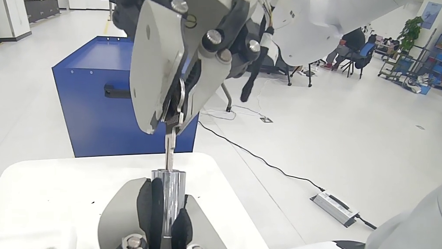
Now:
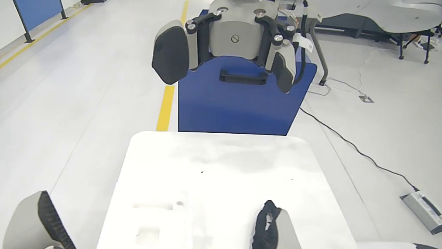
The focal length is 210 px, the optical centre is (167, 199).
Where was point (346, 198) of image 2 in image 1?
[265, 207]
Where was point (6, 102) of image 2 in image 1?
out of view
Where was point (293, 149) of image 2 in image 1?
[198, 164]
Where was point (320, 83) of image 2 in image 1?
[227, 109]
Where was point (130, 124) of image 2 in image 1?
[40, 159]
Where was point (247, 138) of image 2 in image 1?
[149, 158]
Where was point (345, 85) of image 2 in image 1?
[247, 110]
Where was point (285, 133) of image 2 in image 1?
[190, 150]
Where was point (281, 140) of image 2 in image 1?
[185, 157]
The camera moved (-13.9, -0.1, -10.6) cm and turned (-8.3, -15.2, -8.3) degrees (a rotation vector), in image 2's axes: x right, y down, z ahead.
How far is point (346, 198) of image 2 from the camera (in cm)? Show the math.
In image 1: (265, 207)
Lens distortion: too large to triangulate
Depth by eye ~ 128.3 cm
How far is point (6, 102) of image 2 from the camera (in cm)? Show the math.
In image 1: out of view, so can't triangulate
Depth by eye ~ 209.8 cm
